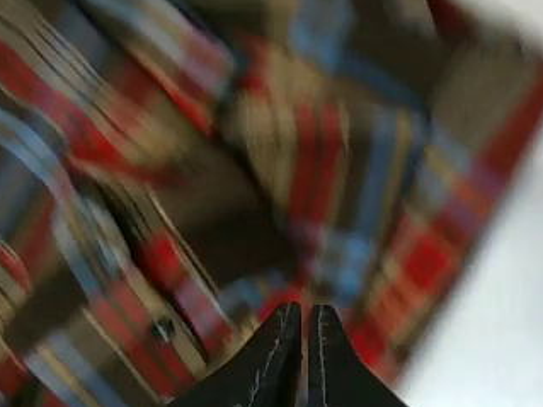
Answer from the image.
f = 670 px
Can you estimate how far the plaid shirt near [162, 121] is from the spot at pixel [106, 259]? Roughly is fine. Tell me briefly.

Just about 8 cm.

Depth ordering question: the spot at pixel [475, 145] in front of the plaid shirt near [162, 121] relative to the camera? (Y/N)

Y

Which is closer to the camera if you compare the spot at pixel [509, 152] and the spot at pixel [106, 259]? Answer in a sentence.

The nearer one is the spot at pixel [509, 152].

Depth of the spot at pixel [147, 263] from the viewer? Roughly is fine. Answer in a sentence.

That's 31 cm.

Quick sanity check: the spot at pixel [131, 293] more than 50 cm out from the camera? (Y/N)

N

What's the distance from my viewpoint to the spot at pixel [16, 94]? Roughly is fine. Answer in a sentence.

The spot at pixel [16, 94] sits about 30 cm away.

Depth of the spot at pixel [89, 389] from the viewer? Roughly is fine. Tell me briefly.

About 32 cm from the camera.

